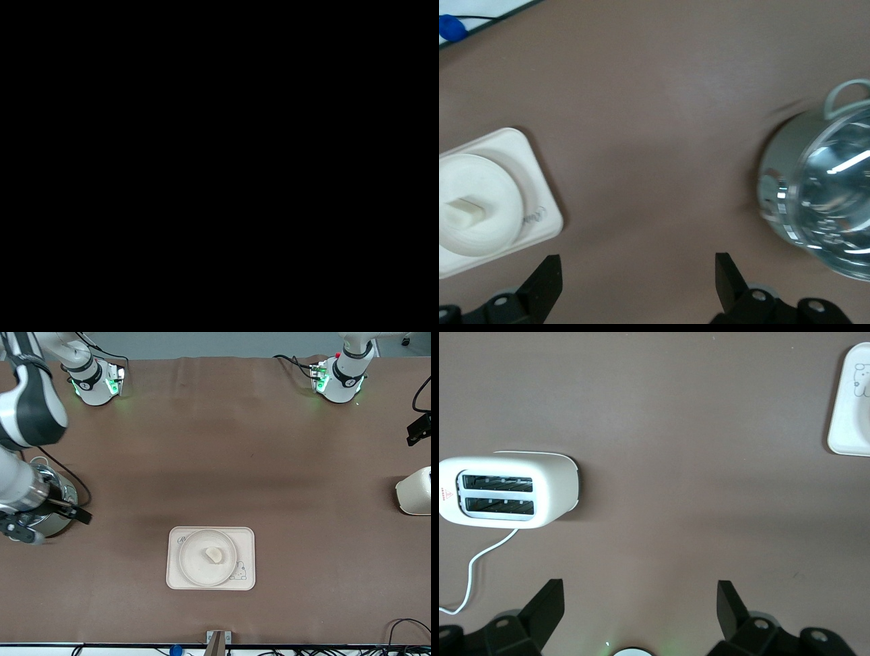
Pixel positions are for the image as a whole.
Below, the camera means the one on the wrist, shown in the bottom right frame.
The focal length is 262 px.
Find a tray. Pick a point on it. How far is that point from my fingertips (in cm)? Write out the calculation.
Where the fingertips would meet: pixel (640, 595), depth ≈ 16.4 cm
Tray: pixel (849, 414), depth ≈ 55.5 cm
Ahead = object depth − fingertip depth = 55.5 − 16.4 = 39.1 cm
Right of the fingertips ≈ 42.4 cm
Down from the fingertips ≈ -24.0 cm
Distance = √(ahead² + right² + down²) = √(39.1² + 42.4² + (-24.0)²) = 62.5 cm
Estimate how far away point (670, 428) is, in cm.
58.5
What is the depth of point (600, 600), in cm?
67.8
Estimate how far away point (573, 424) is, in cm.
59.2
